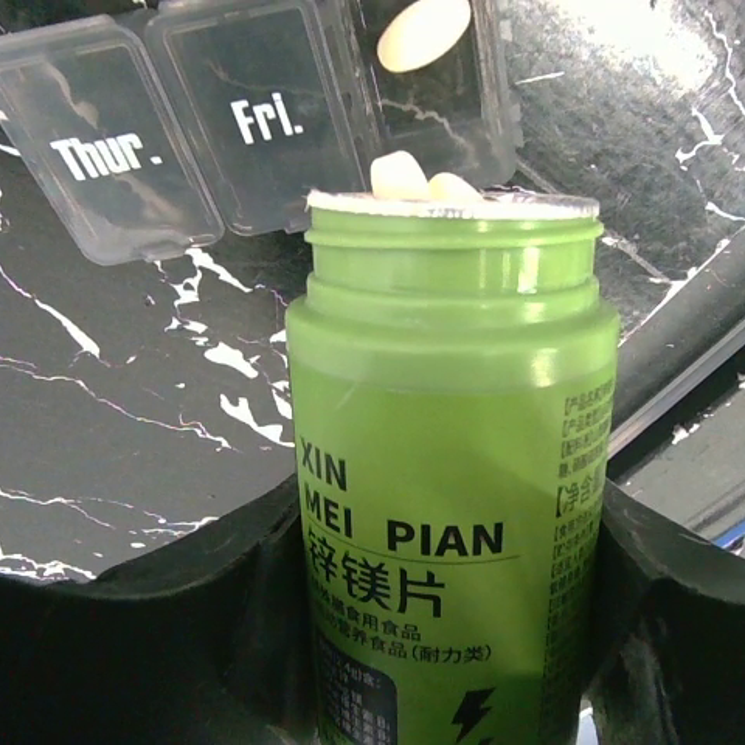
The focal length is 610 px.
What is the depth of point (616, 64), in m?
0.124
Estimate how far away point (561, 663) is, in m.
0.097
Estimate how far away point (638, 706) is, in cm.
7.6
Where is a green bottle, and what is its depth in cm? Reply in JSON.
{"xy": [449, 450], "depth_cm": 7.7}
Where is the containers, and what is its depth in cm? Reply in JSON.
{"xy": [163, 117], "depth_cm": 10.1}
